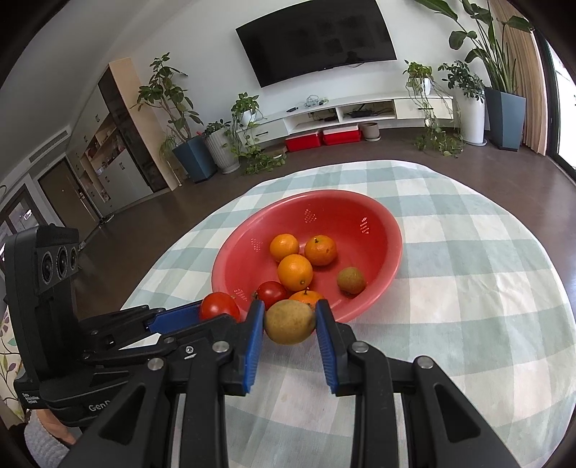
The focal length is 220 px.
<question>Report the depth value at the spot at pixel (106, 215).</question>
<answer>about 12.8 feet</answer>
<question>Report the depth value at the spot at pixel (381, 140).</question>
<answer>about 5.5 feet</answer>
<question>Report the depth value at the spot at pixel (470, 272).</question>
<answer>about 0.6 feet</answer>
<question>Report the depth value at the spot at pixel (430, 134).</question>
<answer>about 4.4 feet</answer>
